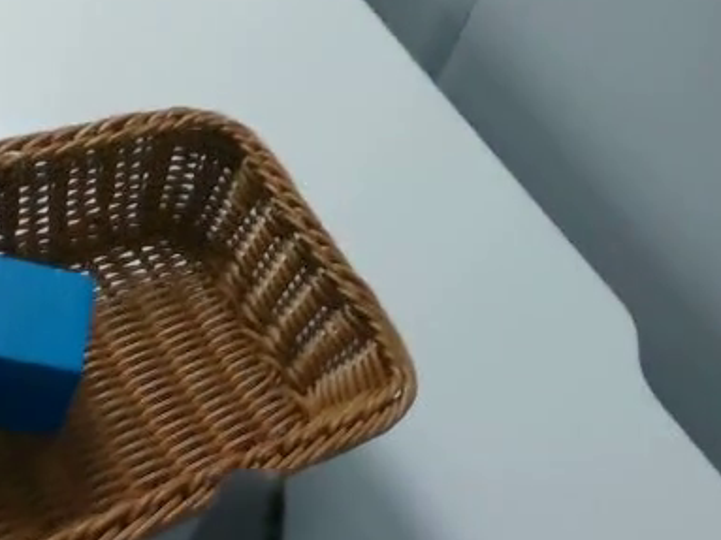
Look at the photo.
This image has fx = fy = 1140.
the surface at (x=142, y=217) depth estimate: 23.9 in
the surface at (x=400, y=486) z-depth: 22.6 in
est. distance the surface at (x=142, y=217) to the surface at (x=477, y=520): 9.2 in
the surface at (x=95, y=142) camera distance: 22.1 in
